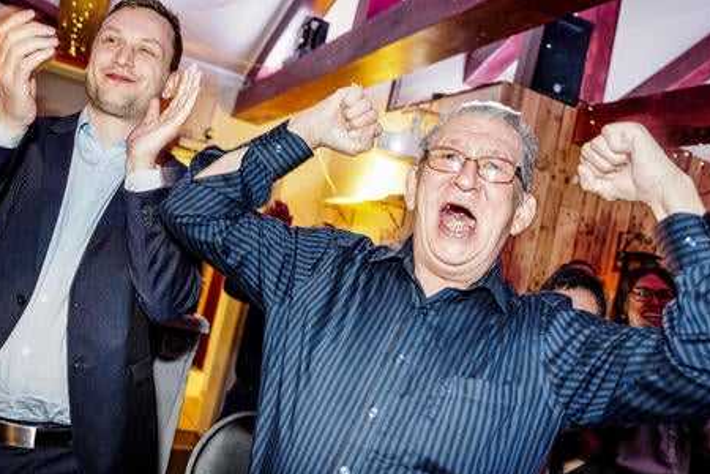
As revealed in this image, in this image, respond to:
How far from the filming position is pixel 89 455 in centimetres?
155

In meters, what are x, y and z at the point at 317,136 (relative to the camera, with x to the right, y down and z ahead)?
(-0.10, -0.27, 1.59)

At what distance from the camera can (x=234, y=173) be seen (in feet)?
4.99

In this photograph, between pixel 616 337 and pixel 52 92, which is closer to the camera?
pixel 616 337

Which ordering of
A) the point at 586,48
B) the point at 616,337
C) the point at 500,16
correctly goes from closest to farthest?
the point at 616,337, the point at 500,16, the point at 586,48

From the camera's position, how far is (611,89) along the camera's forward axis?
24.4 ft

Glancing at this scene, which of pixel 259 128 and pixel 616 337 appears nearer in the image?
pixel 616 337

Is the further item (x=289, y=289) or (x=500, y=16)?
(x=500, y=16)

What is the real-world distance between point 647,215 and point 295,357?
17.9 ft

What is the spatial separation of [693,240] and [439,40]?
9.64 feet

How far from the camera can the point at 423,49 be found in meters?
4.08

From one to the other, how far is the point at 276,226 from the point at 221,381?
213 inches

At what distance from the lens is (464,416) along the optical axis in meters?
1.35

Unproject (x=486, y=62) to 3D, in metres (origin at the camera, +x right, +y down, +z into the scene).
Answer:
(1.58, -2.11, 7.15)

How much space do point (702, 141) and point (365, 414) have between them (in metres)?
4.68

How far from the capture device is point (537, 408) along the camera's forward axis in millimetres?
1368

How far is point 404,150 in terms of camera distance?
16.5ft

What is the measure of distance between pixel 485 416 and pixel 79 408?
3.42ft

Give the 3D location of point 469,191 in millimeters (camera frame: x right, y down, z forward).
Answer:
(295, -118, 1539)

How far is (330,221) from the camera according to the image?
7718 millimetres

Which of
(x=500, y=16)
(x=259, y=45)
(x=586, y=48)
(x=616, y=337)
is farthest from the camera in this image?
(x=259, y=45)

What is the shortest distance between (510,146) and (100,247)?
1167 millimetres

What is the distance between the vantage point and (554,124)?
5426 millimetres
